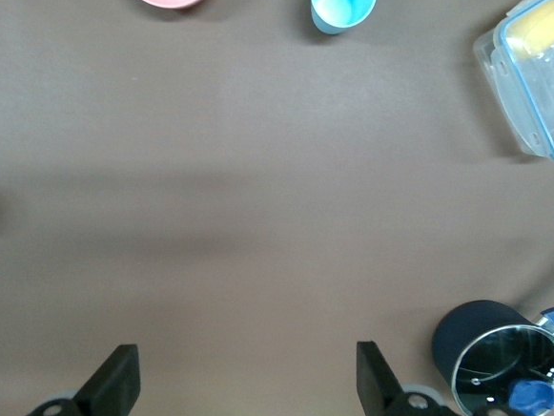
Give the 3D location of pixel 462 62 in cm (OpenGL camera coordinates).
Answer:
(26.0, 20.3, -51.6)

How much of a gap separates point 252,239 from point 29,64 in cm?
40.0

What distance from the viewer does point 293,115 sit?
0.530m

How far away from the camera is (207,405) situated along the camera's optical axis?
63.3 centimetres

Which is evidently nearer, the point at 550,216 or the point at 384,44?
the point at 384,44

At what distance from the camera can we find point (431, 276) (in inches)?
23.01

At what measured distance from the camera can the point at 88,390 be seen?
0.113 m

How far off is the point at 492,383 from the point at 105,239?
2.142 feet

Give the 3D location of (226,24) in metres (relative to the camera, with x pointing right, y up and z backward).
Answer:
(-0.069, 0.249, -0.501)

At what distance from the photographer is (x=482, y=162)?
0.548 meters

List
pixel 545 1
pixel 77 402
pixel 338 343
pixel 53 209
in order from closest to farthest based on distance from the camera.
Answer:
1. pixel 77 402
2. pixel 545 1
3. pixel 53 209
4. pixel 338 343

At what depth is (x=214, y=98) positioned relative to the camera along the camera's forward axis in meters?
0.522

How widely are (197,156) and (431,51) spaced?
0.360 metres

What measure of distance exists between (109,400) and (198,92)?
463 millimetres

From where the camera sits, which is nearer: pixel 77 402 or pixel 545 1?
pixel 77 402

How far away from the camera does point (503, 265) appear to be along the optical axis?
0.582 metres

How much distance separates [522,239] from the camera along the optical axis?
1.880 feet

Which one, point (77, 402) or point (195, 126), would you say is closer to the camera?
point (77, 402)

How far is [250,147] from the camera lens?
0.538m

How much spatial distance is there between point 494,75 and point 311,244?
13.39 inches

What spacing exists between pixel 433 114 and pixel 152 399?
2.129 ft

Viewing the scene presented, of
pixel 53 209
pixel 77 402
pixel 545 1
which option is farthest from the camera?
pixel 53 209

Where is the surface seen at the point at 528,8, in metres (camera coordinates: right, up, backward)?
(0.303, 0.240, -0.445)
